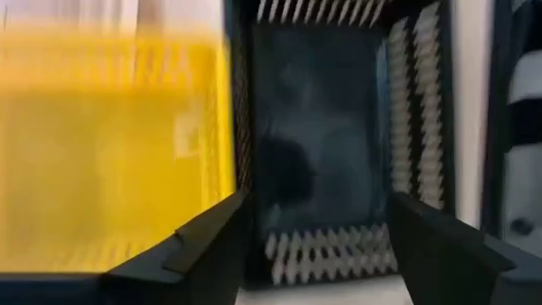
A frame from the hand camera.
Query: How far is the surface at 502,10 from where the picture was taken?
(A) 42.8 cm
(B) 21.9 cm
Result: B
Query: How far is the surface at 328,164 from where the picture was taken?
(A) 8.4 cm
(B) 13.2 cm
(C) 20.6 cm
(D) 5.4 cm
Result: C
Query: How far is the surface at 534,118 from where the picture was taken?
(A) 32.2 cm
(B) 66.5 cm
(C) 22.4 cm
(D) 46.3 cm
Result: C
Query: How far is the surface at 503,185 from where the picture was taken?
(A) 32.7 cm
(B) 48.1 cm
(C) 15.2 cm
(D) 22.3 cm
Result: D
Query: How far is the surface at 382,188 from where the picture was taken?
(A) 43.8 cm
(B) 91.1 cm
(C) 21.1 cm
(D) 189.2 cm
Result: C
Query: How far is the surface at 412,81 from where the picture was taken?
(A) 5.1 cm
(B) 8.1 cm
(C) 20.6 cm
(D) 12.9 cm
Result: C
